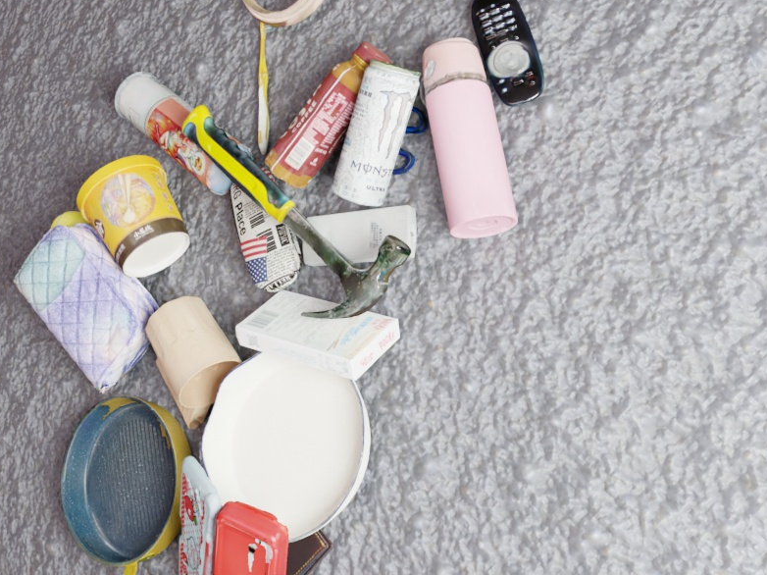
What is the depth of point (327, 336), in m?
0.932
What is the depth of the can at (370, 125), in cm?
94.3
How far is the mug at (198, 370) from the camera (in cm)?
105.5
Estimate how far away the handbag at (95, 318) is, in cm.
114.5
